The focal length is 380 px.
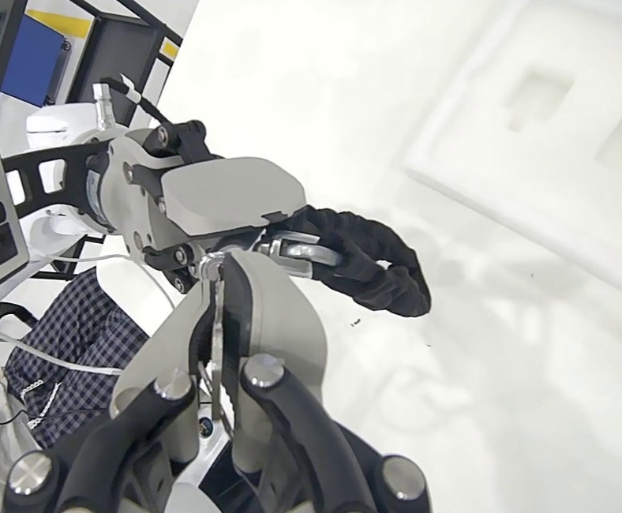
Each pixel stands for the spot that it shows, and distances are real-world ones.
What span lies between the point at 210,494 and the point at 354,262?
90.1cm

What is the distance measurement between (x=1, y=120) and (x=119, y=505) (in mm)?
3286

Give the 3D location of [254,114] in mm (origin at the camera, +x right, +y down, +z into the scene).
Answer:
(-84, -205, 545)

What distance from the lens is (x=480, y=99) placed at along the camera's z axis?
0.391 m

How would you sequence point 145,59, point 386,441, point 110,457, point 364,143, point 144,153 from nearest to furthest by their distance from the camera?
1. point 110,457
2. point 144,153
3. point 386,441
4. point 364,143
5. point 145,59

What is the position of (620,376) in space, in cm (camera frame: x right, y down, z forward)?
(26.3, 10.3, 35.4)

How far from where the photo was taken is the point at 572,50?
0.366 metres

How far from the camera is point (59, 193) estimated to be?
0.210m

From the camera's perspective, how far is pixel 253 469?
0.291 ft

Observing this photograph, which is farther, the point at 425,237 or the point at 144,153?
the point at 425,237

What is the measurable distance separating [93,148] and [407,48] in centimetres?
38.2

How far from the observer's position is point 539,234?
37.0 cm

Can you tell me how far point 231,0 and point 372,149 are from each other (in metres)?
0.360

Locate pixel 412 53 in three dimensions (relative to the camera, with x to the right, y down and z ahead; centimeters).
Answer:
(11.1, -22.8, 45.7)

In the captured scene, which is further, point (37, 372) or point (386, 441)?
point (37, 372)

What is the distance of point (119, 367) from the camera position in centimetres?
71.1

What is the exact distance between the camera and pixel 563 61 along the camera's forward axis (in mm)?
368

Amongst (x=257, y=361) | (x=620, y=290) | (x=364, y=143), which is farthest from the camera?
(x=364, y=143)

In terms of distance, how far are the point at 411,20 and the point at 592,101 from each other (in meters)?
0.211

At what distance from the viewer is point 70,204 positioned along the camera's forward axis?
0.219 m

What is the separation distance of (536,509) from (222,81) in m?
0.650

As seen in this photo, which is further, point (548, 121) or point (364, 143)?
point (364, 143)

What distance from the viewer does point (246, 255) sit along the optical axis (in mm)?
109
